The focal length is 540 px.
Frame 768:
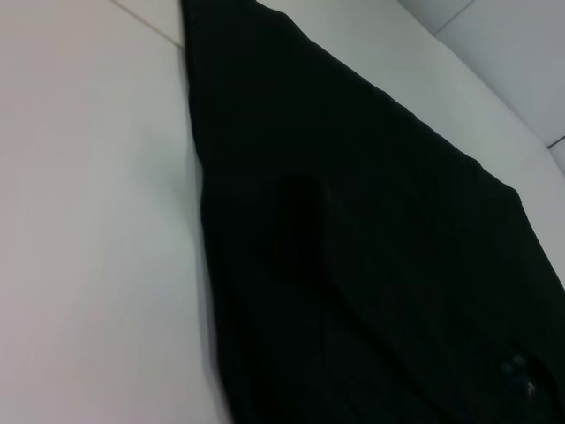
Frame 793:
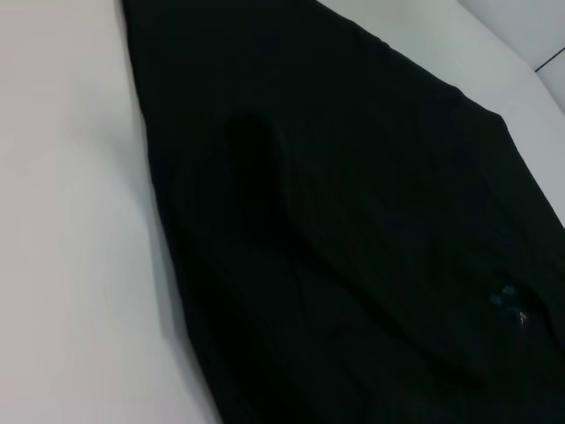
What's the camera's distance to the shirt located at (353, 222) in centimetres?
About 31.9 cm

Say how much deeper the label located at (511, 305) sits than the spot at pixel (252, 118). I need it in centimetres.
About 9.1 cm

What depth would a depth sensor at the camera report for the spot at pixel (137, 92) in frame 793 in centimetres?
About 26.2 cm

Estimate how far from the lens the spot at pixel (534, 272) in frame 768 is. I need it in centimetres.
About 59.0 cm

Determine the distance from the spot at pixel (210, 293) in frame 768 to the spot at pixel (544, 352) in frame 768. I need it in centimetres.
About 36.4 cm

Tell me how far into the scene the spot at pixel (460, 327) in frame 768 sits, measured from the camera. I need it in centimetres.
About 38.2 cm

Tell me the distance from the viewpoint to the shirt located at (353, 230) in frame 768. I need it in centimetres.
About 33.9 cm

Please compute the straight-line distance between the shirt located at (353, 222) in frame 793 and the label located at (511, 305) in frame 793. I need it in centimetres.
About 15.8 cm

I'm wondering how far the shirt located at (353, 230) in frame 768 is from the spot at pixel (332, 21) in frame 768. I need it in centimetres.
About 33.8 cm

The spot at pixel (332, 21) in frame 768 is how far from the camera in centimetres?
About 59.4 cm

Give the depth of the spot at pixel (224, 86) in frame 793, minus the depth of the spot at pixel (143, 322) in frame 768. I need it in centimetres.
12.0 cm

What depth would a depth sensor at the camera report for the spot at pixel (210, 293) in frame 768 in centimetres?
About 23.0 cm

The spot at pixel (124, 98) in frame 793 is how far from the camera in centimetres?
About 25.4 cm

